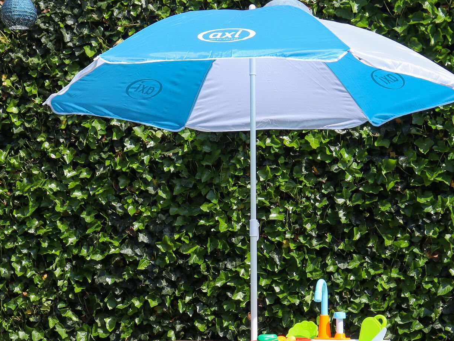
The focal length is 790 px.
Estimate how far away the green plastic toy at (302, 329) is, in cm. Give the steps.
Opposite edges: (287, 331), (317, 333)
Actual size ≈ 15.4 cm
Size in the image = sqrt((317 - 287)^2 + (333 - 331)^2) = 30 px
Distance from the camera = focal length * actual size / size in the image = 790 * 15.4 / 30 = 405.5 cm
